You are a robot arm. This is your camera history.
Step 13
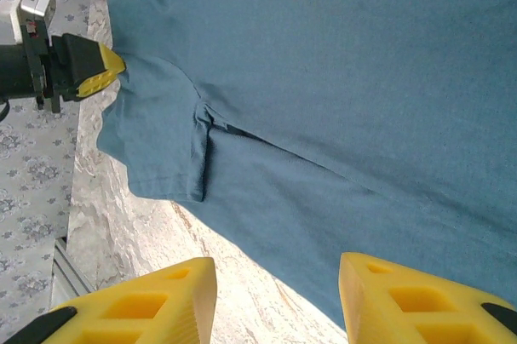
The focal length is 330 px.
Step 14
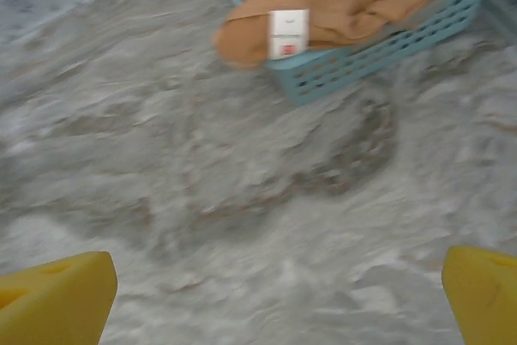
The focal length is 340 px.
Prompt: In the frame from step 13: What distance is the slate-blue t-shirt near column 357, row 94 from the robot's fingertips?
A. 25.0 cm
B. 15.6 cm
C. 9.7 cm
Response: B

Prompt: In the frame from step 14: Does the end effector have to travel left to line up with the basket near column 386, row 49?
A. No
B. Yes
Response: A

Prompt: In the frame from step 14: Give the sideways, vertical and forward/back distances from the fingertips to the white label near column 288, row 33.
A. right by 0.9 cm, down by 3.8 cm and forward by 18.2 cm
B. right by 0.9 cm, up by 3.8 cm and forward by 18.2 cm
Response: B

